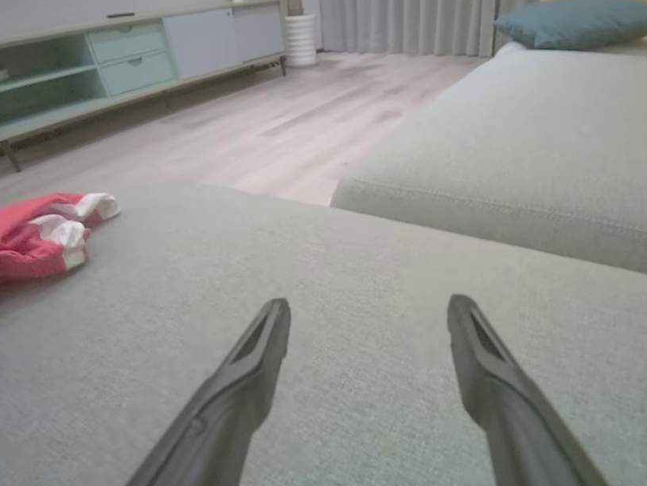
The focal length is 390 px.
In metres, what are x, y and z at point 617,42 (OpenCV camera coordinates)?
(0.995, -0.684, 1.267)

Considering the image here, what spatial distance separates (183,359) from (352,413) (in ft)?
0.403

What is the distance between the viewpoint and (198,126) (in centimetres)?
219.6

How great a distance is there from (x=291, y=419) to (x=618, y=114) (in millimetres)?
770

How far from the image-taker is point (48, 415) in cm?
24.4

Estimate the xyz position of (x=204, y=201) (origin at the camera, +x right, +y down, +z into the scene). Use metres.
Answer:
(-0.143, -0.050, 0.499)

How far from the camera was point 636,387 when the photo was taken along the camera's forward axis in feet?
0.640

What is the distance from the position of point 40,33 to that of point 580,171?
7.368ft

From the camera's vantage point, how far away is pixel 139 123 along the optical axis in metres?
2.354

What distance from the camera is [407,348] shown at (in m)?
0.242

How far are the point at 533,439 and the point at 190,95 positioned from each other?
3142 millimetres

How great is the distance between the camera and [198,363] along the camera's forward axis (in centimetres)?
25.8

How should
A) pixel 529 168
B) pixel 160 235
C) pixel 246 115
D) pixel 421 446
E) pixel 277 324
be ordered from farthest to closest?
pixel 246 115 > pixel 529 168 > pixel 160 235 > pixel 421 446 > pixel 277 324

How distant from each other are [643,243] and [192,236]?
19.55 inches

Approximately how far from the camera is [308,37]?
131.48 inches

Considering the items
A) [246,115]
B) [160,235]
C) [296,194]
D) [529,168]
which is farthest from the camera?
[246,115]

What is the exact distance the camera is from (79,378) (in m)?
0.265

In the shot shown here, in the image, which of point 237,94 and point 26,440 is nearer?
point 26,440

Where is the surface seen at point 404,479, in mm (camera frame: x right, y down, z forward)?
(38, 113, 174)

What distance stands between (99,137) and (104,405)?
90.56 inches

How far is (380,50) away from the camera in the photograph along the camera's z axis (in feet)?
12.442

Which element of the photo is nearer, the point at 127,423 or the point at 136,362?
the point at 127,423

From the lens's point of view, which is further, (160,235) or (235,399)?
(160,235)
